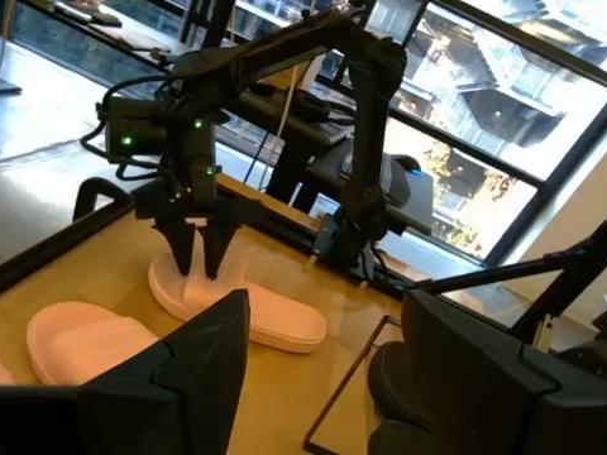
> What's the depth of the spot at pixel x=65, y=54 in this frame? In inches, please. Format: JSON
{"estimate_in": 125.0}
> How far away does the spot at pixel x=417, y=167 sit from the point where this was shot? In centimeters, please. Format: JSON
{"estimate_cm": 149.1}
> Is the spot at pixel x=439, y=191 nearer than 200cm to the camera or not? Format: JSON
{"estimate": false}
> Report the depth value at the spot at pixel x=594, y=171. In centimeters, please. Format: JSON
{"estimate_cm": 302.0}
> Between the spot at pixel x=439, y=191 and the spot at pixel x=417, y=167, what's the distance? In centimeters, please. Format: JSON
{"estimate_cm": 222.6}
